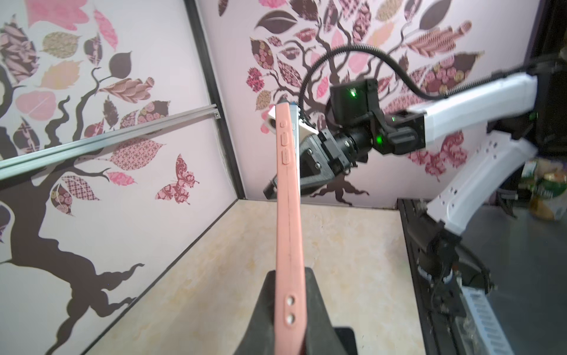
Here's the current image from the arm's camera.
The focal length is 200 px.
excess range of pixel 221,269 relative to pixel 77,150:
150 mm
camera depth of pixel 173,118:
685 mm
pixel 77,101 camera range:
485 mm
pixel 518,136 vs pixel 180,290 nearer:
pixel 518,136
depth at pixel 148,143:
650 mm
